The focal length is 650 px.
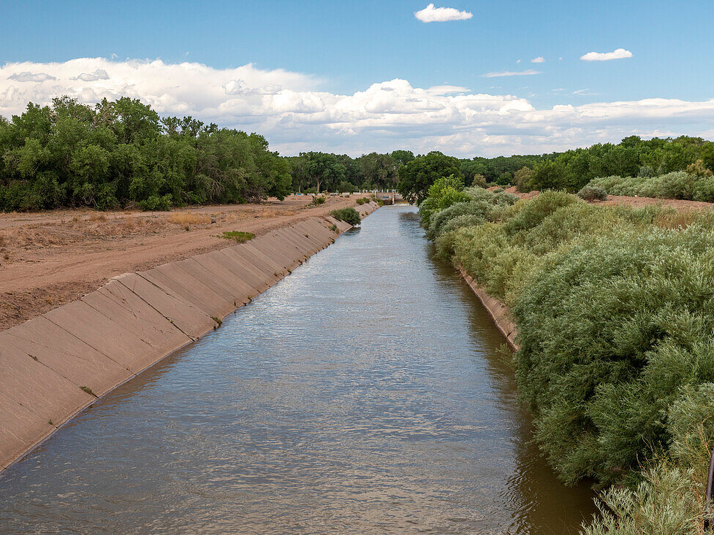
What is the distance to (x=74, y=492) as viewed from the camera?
10.2 m

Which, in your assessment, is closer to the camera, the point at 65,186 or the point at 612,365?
the point at 612,365

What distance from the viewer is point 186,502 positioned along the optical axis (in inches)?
389

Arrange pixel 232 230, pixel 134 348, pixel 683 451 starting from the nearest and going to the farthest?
pixel 683 451, pixel 134 348, pixel 232 230

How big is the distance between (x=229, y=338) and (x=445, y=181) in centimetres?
5836

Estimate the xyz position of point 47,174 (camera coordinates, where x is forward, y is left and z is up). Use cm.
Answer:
(6204, 2948, 890)

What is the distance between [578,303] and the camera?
10998mm

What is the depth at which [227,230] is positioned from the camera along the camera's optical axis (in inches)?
1839

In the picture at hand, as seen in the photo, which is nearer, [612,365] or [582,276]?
[612,365]

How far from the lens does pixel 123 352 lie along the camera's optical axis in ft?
56.0

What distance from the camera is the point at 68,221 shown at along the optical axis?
45716mm

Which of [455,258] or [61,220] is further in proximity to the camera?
[61,220]

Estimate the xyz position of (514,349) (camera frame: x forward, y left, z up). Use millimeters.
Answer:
(19383, -4665, -2452)

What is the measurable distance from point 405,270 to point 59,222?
26.1m

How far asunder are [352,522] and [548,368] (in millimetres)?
4268

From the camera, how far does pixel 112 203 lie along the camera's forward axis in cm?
6583

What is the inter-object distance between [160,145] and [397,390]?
64629 mm

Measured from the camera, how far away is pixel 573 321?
10.7 metres

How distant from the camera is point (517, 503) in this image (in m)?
10.0

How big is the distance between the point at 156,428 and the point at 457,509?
6.42 meters

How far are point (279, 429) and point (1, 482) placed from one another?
15.9 feet

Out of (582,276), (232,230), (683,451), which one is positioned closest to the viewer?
(683,451)

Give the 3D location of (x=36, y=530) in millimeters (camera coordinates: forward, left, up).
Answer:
(9031, 4444, -3654)
